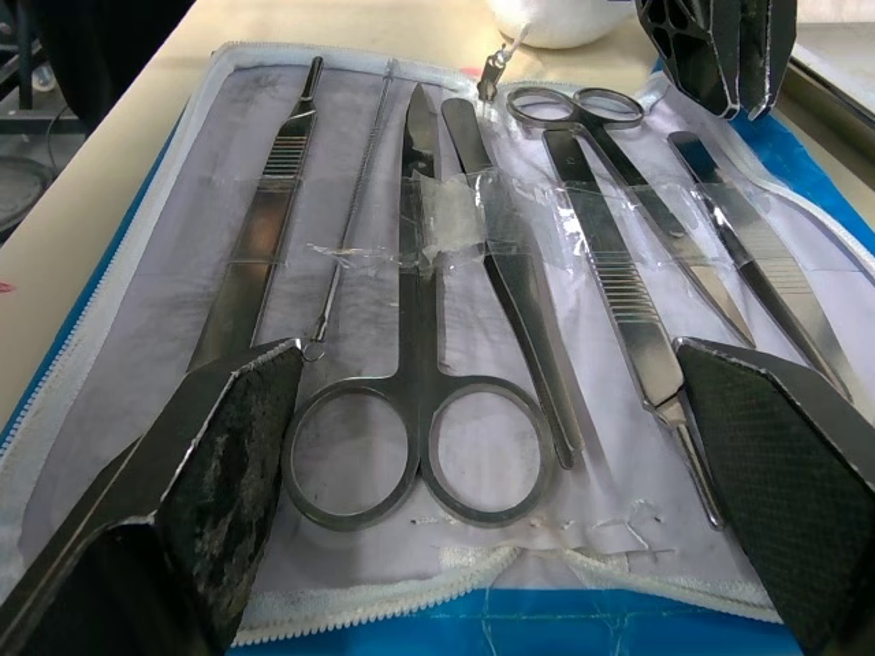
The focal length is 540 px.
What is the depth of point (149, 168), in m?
0.141
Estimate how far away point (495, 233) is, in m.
0.124
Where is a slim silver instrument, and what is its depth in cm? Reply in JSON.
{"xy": [636, 321], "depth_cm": 10.9}
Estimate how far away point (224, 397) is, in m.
0.068
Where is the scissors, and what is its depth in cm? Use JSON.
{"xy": [417, 390], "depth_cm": 9.7}
